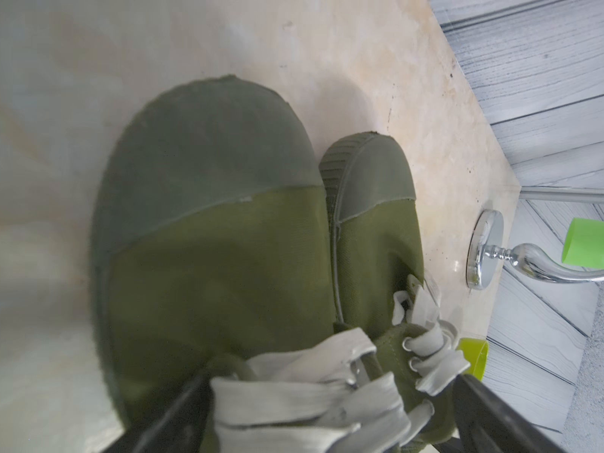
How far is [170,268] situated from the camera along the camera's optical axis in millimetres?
83

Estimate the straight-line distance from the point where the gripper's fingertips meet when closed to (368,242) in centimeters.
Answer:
7.8

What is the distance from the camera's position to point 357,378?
9.3 cm

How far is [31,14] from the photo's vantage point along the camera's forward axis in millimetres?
83

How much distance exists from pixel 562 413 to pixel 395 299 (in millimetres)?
899

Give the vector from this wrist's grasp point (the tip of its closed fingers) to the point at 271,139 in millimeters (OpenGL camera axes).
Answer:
(-18, 84, -4)

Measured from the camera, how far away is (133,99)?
0.330 ft

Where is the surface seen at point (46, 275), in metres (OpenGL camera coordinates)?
(-0.086, -0.016, -0.092)

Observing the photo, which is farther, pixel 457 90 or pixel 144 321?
pixel 457 90

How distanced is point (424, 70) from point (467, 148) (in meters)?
0.160

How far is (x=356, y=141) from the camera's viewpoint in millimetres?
142

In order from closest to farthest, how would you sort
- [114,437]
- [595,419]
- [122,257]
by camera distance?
[122,257] < [114,437] < [595,419]

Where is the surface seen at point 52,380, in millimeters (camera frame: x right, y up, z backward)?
(-89, -52, -96)

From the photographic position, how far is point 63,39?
0.088m

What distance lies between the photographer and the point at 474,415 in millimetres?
70

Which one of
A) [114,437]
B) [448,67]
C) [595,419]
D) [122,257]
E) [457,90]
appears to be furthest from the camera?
[595,419]

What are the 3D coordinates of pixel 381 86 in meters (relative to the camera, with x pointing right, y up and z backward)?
(0.062, 0.101, -0.195)

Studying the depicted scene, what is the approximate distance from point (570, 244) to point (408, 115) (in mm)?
440

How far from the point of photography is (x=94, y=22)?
92 millimetres

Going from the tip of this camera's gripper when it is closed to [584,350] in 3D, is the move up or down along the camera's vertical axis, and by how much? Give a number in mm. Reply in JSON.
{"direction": "down", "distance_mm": 243}

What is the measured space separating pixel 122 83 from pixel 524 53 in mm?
366

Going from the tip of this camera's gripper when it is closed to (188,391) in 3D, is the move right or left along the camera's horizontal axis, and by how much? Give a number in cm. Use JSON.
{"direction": "left", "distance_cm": 4.3}

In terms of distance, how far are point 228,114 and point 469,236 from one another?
1.484ft

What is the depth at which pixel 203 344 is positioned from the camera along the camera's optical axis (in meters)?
0.089

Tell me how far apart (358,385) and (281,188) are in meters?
0.076

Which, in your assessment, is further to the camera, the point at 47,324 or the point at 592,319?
the point at 592,319

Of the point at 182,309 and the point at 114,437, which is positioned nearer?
the point at 182,309
